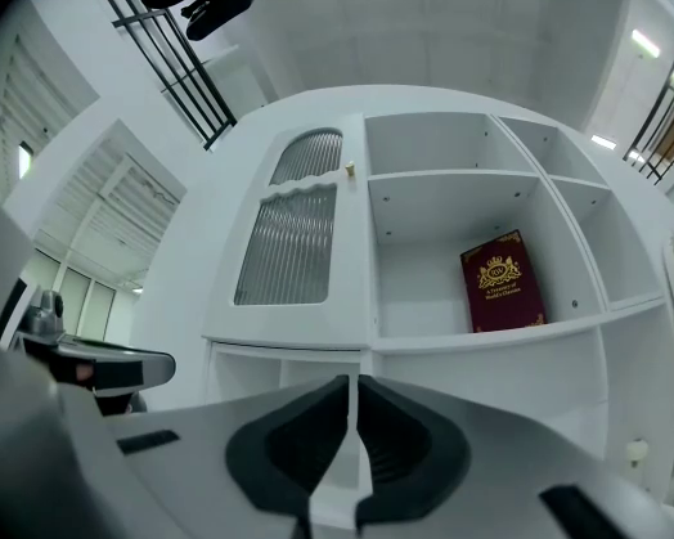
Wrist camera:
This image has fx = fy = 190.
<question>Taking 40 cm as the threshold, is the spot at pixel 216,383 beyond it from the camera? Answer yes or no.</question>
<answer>no</answer>
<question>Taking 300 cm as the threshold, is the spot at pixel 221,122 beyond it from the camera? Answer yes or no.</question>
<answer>no</answer>
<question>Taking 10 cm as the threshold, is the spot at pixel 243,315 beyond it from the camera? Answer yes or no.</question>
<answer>yes</answer>
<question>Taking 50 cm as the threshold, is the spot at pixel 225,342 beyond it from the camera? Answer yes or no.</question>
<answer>no</answer>
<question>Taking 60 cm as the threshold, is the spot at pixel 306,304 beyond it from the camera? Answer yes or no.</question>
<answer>no</answer>
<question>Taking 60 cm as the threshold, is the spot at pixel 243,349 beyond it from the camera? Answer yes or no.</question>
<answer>no</answer>
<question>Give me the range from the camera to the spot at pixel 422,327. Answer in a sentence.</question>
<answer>The spot at pixel 422,327 has a depth from the camera of 42.6 cm.</answer>
